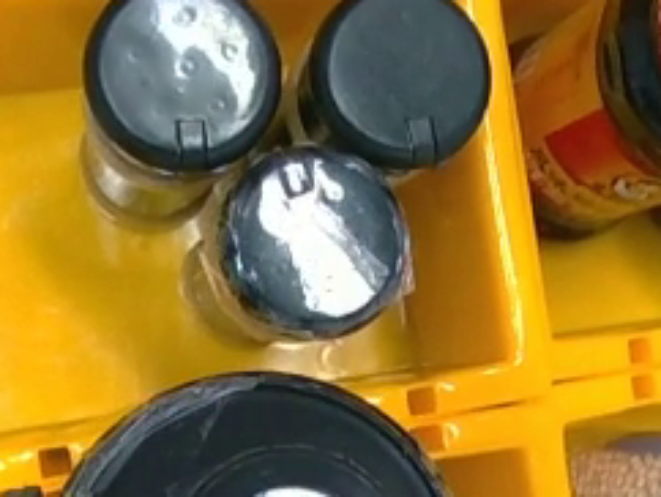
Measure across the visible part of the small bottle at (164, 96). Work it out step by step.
True size: about 4.0 cm
Edges: (86, 96), (279, 96)
Size in pixels = 279 - 86 = 193 px
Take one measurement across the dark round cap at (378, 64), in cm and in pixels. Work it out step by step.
True size: about 4.0 cm
Edges: (317, 34), (481, 116)
Size in pixels = sqrt((481 - 317)^2 + (116 - 34)^2) = 183 px
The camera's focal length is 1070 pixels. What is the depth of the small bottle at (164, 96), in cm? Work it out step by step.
Depth = focal length * true size / size in pixels = 1070 * 4.0 / 193 = 22.2 cm
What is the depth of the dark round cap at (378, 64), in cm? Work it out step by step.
Depth = focal length * true size / size in pixels = 1070 * 4.0 / 183 = 23.4 cm
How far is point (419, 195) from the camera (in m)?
0.30
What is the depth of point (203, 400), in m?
0.14
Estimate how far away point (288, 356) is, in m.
0.33
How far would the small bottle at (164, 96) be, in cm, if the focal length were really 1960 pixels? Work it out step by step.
Depth = focal length * true size / size in pixels = 1960 * 4.0 / 193 = 40.6 cm
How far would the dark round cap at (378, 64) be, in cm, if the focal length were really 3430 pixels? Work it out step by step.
Depth = focal length * true size / size in pixels = 3430 * 4.0 / 183 = 75.0 cm
